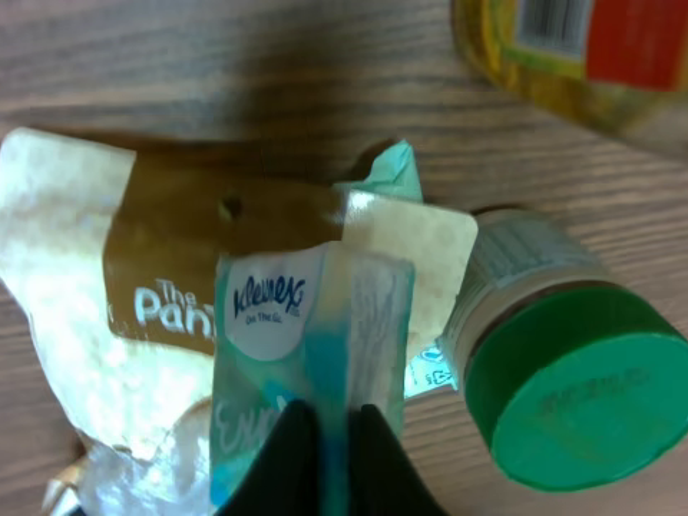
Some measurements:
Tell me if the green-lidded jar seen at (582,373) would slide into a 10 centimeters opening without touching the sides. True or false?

true

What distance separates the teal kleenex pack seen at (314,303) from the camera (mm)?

94 millimeters

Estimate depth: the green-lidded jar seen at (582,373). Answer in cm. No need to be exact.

12 centimeters

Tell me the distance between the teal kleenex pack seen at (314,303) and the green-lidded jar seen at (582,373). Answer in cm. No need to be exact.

8 centimeters

